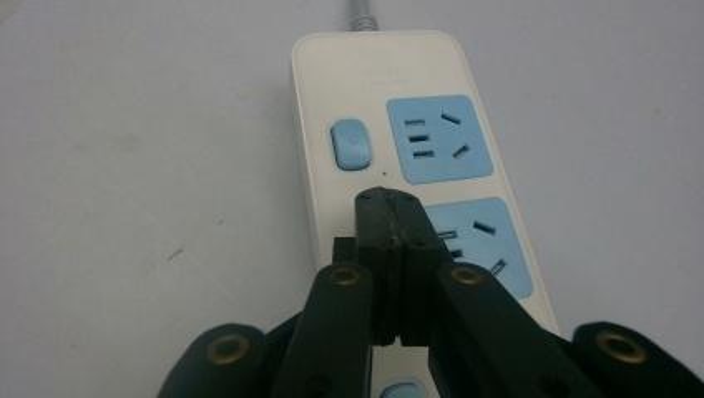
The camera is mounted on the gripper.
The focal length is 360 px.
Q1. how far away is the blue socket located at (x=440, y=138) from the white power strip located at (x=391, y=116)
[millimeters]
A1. I'd say 19 mm.

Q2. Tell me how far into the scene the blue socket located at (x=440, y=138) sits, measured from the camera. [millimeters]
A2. Depth: 130 mm.

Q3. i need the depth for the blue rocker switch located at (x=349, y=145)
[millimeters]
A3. Approximately 122 mm.

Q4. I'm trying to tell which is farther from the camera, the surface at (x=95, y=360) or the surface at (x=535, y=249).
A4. The surface at (x=535, y=249) is further.

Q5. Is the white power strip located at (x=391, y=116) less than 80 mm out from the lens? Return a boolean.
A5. False

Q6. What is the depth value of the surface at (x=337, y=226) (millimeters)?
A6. Depth: 113 mm.

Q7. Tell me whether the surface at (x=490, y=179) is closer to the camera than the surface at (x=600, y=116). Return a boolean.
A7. True

